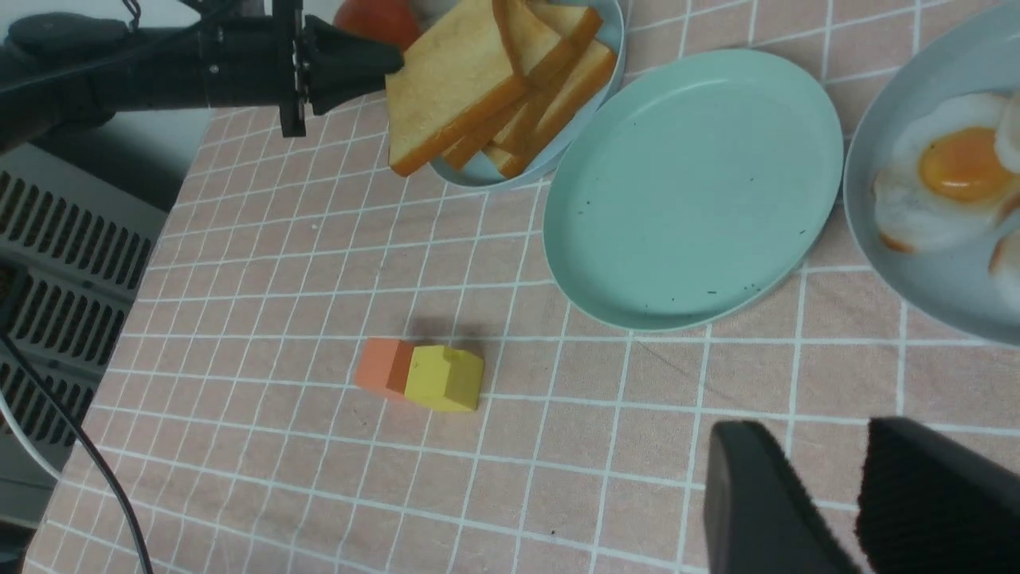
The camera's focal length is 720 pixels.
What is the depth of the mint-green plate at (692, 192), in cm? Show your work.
Real size ≈ 18.7 cm
Opposite edges: (553, 276), (833, 107)
Size in pixels = √((833 - 553)² + (276 - 107)²) = 327 px
Distance from the camera = focal length · real size / size in pixels = 720 · 18.7 / 327 = 41.2 cm
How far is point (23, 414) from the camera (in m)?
0.923
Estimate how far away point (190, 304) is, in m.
0.751
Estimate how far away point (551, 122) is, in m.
0.524
